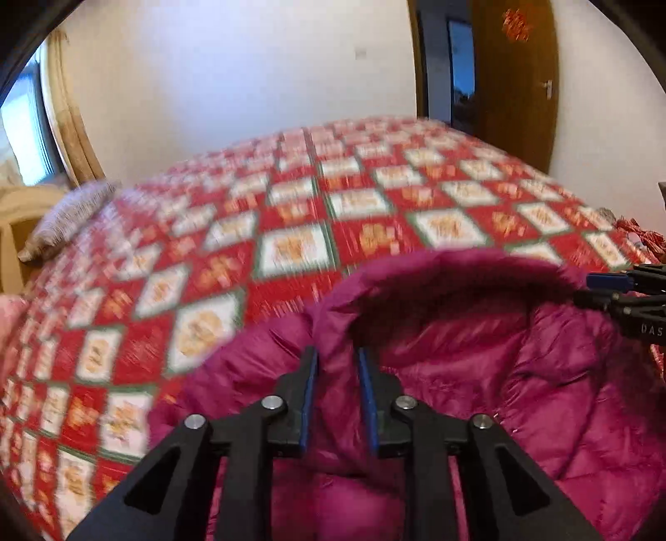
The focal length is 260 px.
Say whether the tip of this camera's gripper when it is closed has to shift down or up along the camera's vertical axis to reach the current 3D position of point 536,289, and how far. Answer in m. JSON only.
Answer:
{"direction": "up", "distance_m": 0.033}

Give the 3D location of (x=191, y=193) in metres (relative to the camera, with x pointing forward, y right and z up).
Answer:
(0.534, -0.357, 0.233)

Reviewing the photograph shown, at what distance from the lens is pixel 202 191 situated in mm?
524

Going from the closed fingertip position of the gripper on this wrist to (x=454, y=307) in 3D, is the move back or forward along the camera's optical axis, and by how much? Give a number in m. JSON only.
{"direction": "forward", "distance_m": 0.030}

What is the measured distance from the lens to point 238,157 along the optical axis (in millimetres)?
713

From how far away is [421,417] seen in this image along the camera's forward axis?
0.066m

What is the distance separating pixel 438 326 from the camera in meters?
0.159

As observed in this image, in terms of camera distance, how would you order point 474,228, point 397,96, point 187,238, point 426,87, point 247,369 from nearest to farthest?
1. point 247,369
2. point 474,228
3. point 187,238
4. point 397,96
5. point 426,87

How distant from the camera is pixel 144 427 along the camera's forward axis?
16.0 cm

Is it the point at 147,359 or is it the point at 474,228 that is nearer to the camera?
the point at 147,359

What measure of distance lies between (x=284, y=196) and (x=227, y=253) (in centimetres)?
15.7

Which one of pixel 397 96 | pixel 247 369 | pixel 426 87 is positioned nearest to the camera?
pixel 247 369

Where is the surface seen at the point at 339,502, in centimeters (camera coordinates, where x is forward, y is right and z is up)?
(10.3, 0.2, -11.8)

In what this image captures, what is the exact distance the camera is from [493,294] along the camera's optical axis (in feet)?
0.528

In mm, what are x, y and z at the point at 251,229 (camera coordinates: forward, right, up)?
(347, -120, 83)

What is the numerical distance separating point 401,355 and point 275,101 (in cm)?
195.3

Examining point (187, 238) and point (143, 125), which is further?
point (143, 125)

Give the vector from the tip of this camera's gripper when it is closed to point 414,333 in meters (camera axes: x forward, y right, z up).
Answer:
(0.029, 0.051, 0.005)

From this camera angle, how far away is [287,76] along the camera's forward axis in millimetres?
1342

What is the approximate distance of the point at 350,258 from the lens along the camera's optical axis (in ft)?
0.892

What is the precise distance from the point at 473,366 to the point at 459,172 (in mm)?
422

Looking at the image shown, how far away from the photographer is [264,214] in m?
0.373

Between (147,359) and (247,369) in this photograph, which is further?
(147,359)

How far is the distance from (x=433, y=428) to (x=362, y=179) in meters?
0.433

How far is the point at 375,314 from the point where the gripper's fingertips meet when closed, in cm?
3.4

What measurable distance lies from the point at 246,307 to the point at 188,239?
0.724 ft

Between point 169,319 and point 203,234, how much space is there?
0.170 meters
